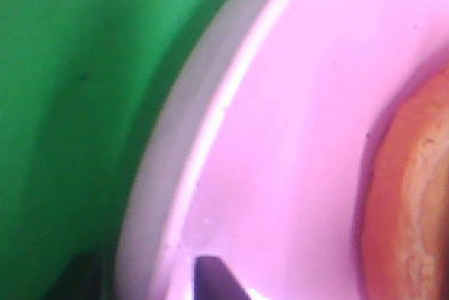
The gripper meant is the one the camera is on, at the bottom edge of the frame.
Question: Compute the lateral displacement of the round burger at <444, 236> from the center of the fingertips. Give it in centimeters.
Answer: 6.9 centimeters to the right

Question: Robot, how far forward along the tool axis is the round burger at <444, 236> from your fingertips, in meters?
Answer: 0.020 meters

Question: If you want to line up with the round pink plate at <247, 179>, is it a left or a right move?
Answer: right

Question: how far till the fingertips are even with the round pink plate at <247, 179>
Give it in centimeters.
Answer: 1.2 centimeters

